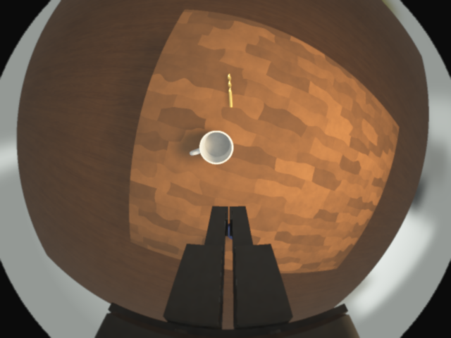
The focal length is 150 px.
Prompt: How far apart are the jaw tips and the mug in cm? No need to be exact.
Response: 34 cm

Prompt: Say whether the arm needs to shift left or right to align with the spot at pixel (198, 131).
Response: left

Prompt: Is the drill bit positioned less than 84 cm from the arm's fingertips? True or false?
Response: true

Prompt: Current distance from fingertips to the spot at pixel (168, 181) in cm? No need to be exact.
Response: 40 cm

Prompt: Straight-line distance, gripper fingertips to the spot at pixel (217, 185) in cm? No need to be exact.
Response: 36 cm

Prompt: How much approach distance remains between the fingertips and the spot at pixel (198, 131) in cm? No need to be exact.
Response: 34 cm

